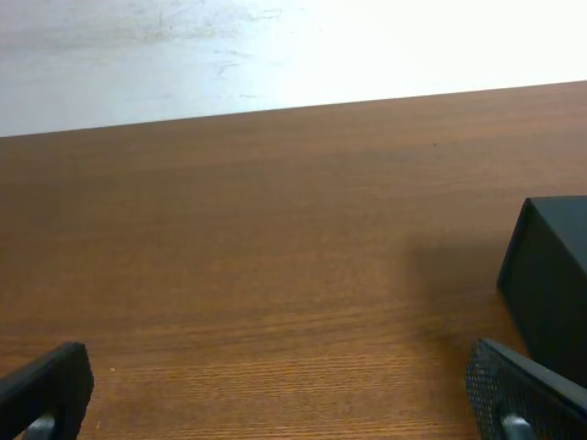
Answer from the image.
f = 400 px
Query: From the camera, how far is point column 564, row 317?
Result: 221 mm
Query: What is the distance between the camera and point column 254, row 386?
Result: 255 mm
Query: When you look at this picture and think about how far things are from the camera, which would you say is nearer, point column 565, row 213 or point column 122, row 71?
Result: point column 565, row 213
Query: From this vantage point, how far off is point column 149, row 314?
Result: 307 mm
Query: Camera distance of point column 484, row 248?
Result: 340 mm
Query: Now find how far point column 254, row 386 is from point column 122, row 71.
Result: 487 mm
